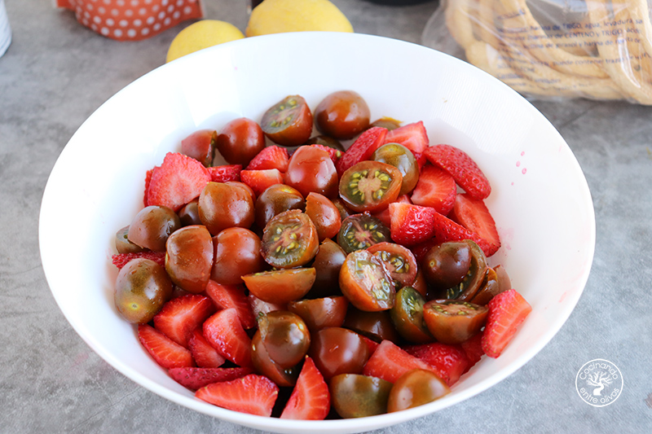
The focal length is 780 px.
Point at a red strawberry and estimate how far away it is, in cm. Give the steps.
Pixel: (242, 394)
Endpoints: (195, 393), (277, 396)
Apparent size = sqrt((277 - 195)**2 + (396 - 393)**2) = 82 px
Real size ~ 3.7 cm
Depth = focal length * real size / apparent size = 780 * 3.7 / 82 = 35.2 cm
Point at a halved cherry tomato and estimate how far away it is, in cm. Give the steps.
Pixel: (280, 284)
Endpoints: (247, 287), (314, 281)
Apparent size = sqrt((314 - 247)**2 + (287 - 281)**2) = 67 px
Real size ~ 3.2 cm
Depth = focal length * real size / apparent size = 780 * 3.2 / 67 = 37.3 cm
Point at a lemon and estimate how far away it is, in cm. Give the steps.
Pixel: (202, 37)
Endpoints: (168, 49), (236, 27)
Apparent size = sqrt((236 - 168)**2 + (49 - 27)**2) = 71 px
Real size ~ 5.0 cm
Depth = focal length * real size / apparent size = 780 * 5.0 / 71 = 54.9 cm
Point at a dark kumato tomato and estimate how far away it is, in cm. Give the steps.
Pixel: (190, 258)
Endpoints: (189, 291), (191, 225)
Apparent size = sqrt((191 - 189)**2 + (291 - 225)**2) = 66 px
Real size ~ 3.2 cm
Depth = focal length * real size / apparent size = 780 * 3.2 / 66 = 37.8 cm
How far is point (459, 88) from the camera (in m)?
0.466
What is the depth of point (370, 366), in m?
0.366
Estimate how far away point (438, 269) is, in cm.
39.5
